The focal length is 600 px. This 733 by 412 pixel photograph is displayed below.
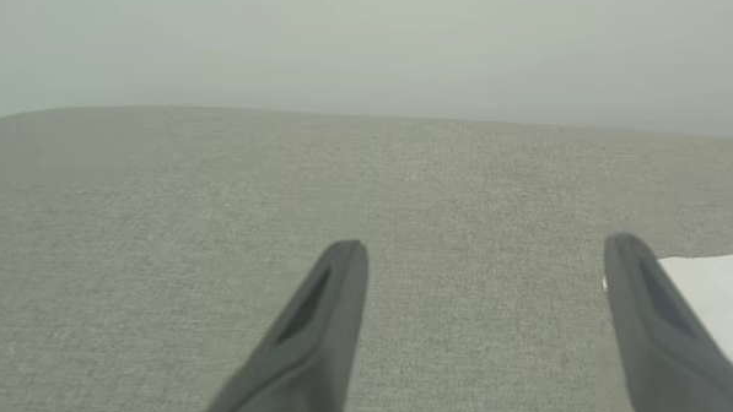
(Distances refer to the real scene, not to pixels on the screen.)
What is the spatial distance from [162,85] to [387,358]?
0.531 meters

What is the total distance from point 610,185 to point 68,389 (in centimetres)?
31.0

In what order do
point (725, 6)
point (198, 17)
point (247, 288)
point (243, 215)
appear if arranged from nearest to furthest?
point (247, 288) < point (243, 215) < point (725, 6) < point (198, 17)

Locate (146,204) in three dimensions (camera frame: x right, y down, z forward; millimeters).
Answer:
(-125, -1, 389)

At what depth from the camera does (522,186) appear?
38.1cm

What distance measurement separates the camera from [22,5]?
68.6 centimetres

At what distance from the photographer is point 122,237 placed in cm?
36.3

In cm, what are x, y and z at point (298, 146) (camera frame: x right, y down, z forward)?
(-4.6, -4.2, 44.7)

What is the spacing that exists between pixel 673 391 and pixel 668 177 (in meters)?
0.358

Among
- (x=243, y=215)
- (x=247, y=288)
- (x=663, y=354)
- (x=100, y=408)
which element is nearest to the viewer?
(x=663, y=354)

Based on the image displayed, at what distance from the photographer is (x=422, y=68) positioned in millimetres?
644

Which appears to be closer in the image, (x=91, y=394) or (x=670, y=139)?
(x=91, y=394)

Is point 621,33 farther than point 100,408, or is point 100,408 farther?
point 621,33

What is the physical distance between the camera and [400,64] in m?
0.645

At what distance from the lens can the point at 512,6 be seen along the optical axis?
1.931ft

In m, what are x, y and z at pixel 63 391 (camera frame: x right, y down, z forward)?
(-0.122, 0.077, 0.278)

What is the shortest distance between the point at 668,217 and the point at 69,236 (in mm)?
342

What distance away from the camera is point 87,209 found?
0.390 m

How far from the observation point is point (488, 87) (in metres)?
0.643

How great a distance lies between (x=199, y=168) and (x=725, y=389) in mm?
391

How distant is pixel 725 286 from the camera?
0.284 meters

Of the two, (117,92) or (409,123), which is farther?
(117,92)

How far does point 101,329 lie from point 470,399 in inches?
6.75
